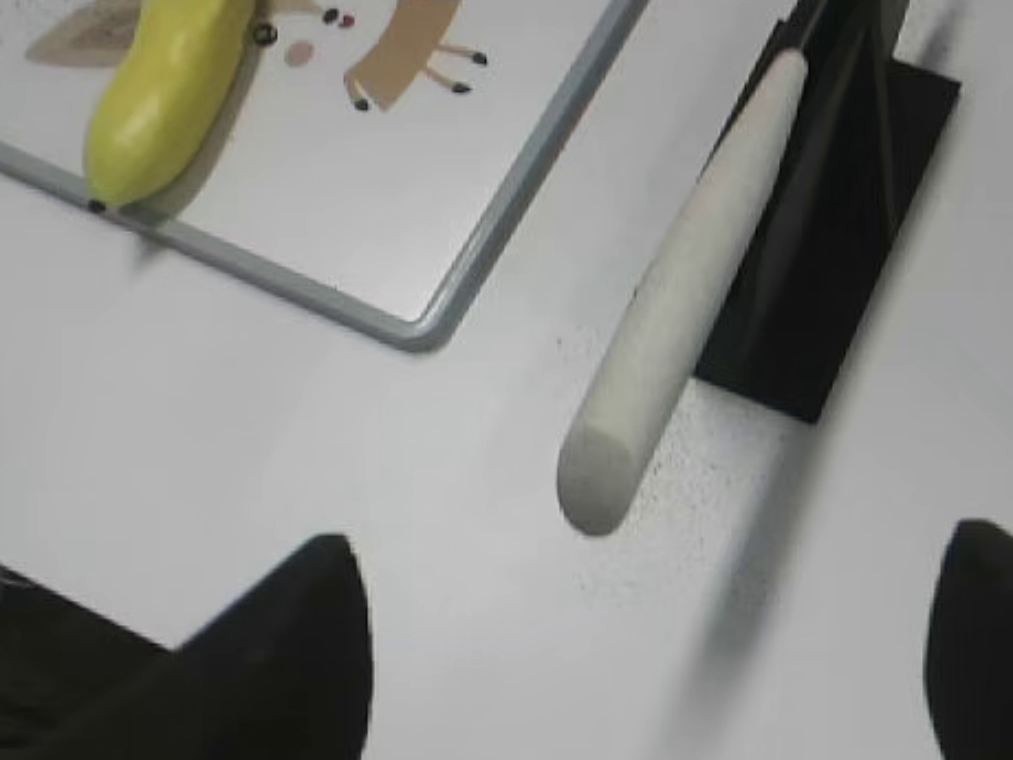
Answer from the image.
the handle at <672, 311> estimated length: 13.1 cm.
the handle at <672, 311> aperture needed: 1.9 cm.
